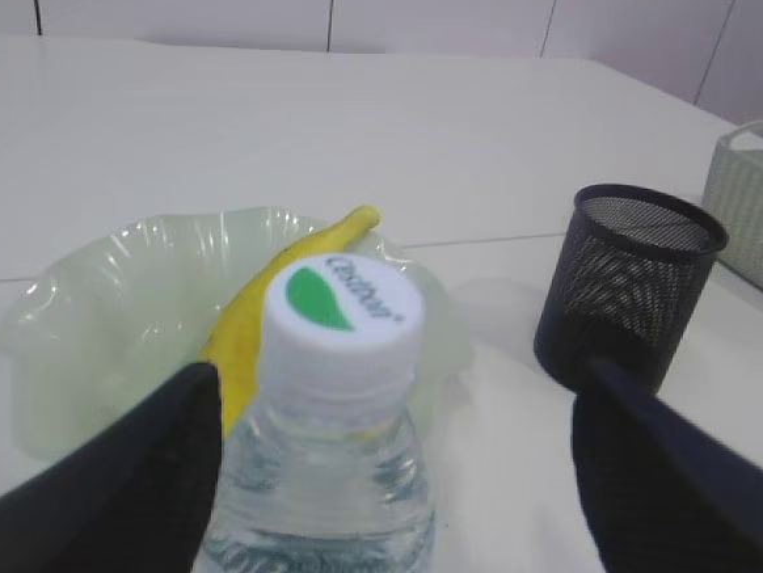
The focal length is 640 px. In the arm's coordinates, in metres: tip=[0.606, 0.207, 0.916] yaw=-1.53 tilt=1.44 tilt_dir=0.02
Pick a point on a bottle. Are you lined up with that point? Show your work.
Bottle: at (323, 491)
Going straight down, the gripper lands at: (398, 406)
Gap right in the picture ≈ -0.011 m
Gap up in the picture ≈ -0.003 m
Picture right, in the arm's axes = (cos(yaw), sin(yaw)) = (cos(-1.53), sin(-1.53)) = (0.041, -0.999)
Picture up, in the arm's axes = (-sin(yaw), cos(yaw)) = (0.999, 0.041)
Move = gap right × picture right + gap up × picture up = -0.011 × (0.041, -0.999) + (-0.003) × (0.999, 0.041) = (-0.003, 0.011) m
New position = tip + move = (0.606, 0.207) + (-0.003, 0.011) = (0.603, 0.218) m
Length of the move = √((-0.003)² + 0.011²) = 0.011 m
Lined up (within 0.02 m)? 0.011 < 0.02, so yes
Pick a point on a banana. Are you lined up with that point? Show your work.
Banana: at (232, 349)
Going straight down, the gripper lands at: (398, 406)
Gap right in the picture ≈ -0.056 m
Gap up in the picture ≈ 0.145 m
Picture right, in the arm's axes = (cos(yaw), sin(yaw)) = (cos(-1.53), sin(-1.53)) = (0.041, -0.999)
Picture up, in the arm's axes = (-sin(yaw), cos(yaw)) = (0.999, 0.041)
Move = gap right × picture right + gap up × picture up = -0.056 × (0.041, -0.999) + 0.145 × (0.999, 0.041) = (0.143, 0.062) m
New position = tip + move = (0.606, 0.207) + (0.143, 0.062) = (0.749, 0.269) m
Length of the move = √(0.143² + 0.062²) = 0.156 m
Lined up (within 0.02 m)? 0.156 ≥ 0.02, so no
